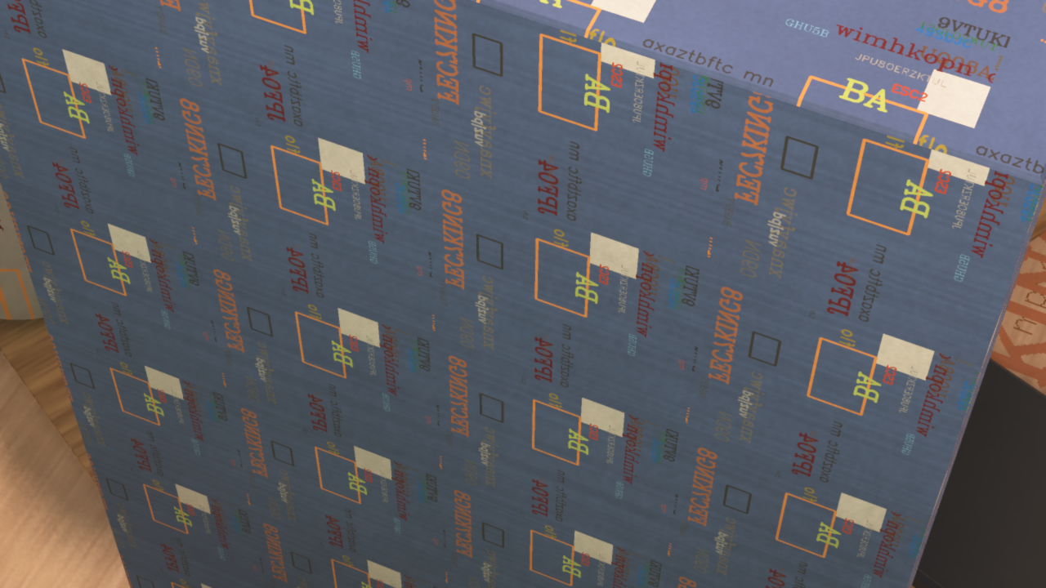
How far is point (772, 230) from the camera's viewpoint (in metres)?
0.32

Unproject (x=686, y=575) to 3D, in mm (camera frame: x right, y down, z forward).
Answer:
(33, 57, 416)

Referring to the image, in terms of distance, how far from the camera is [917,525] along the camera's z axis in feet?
1.20

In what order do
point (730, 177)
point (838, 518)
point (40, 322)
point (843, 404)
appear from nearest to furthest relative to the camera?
point (730, 177) < point (843, 404) < point (838, 518) < point (40, 322)

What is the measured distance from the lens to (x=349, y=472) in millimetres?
443

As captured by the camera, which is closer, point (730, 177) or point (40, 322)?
point (730, 177)

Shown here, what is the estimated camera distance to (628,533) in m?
0.41

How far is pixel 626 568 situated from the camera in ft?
1.39

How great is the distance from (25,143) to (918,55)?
0.586 feet

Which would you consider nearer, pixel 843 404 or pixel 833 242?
pixel 833 242

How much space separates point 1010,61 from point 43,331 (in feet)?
1.25

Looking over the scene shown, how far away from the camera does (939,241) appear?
30.5 cm

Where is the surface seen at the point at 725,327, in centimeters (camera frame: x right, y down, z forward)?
(3.4, 0.6, 34.4)

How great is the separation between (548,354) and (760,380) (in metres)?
0.04

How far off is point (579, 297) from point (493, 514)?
8.9cm

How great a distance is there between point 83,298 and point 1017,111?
0.706 feet

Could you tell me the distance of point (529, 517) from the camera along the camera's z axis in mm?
424

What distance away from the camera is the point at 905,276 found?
1.031 feet

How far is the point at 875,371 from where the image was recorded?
336 mm

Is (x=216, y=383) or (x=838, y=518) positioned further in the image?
(x=216, y=383)

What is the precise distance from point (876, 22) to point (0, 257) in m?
0.34

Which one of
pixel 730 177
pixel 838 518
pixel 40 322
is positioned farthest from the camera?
pixel 40 322

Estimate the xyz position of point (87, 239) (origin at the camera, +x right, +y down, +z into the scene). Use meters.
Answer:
(-0.087, -0.011, 0.411)
